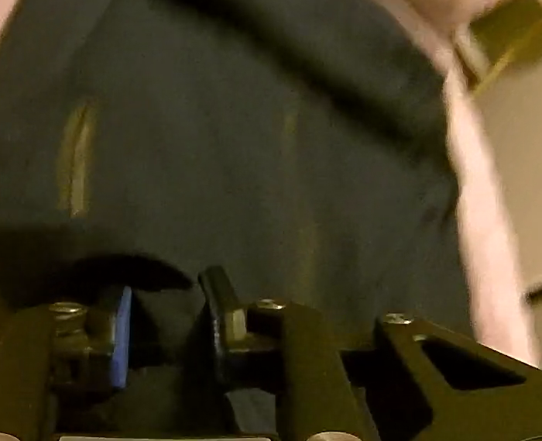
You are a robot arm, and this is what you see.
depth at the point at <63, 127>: 29.0 centimeters.
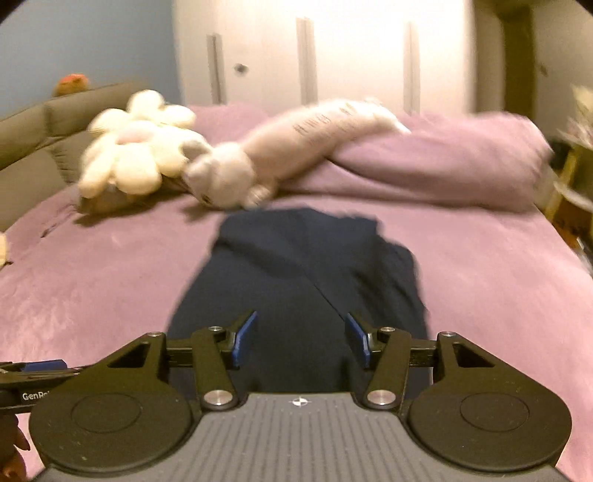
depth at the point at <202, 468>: 3.5 centimeters.
